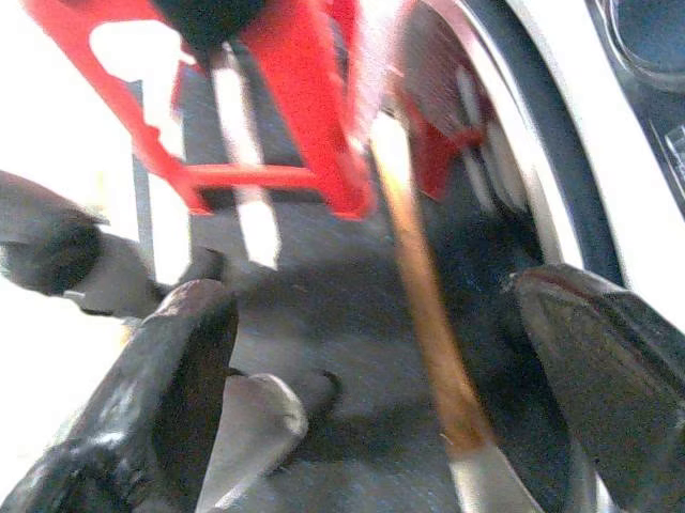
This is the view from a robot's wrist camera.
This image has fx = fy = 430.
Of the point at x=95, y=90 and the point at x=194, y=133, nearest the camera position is the point at x=95, y=90.
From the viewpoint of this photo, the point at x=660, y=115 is 17 cm away.
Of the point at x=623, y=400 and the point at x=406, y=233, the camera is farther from the point at x=406, y=233.
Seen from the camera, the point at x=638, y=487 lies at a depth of 7 cm.
